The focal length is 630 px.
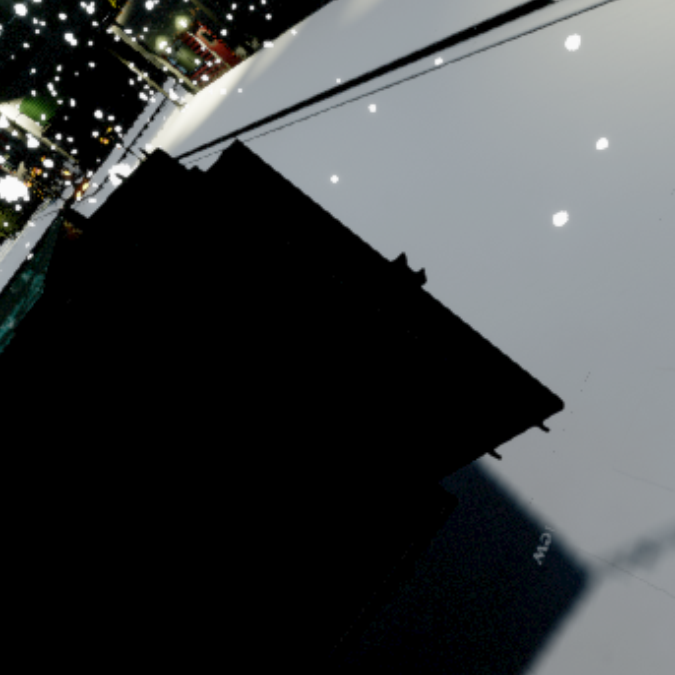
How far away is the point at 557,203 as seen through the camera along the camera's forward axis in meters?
6.26

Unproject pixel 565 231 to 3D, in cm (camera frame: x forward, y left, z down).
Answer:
(596, -230, -107)

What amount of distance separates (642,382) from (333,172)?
8638mm

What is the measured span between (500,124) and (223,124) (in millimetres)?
16331

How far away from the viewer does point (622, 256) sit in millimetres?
5205

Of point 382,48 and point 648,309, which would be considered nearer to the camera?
point 648,309

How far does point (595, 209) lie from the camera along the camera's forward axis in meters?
5.78

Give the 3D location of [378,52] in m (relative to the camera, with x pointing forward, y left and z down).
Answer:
(13.06, -0.96, -6.15)

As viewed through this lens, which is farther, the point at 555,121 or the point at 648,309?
the point at 555,121

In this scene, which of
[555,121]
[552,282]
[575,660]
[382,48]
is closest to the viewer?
[575,660]

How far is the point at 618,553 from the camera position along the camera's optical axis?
4.00m

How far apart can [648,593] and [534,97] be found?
6200mm

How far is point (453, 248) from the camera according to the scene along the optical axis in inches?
290

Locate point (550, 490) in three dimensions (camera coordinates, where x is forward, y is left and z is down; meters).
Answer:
(4.64, -1.62, 1.13)

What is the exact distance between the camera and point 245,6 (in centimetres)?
2445

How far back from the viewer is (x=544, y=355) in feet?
17.6

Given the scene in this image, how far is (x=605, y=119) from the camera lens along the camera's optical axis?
6.36 meters

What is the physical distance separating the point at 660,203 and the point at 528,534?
303cm

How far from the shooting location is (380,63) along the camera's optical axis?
12391 millimetres

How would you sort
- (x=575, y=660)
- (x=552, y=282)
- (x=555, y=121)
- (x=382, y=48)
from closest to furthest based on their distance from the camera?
(x=575, y=660)
(x=552, y=282)
(x=555, y=121)
(x=382, y=48)

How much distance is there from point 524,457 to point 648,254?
1.99 meters

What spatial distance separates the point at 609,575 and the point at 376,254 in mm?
2952
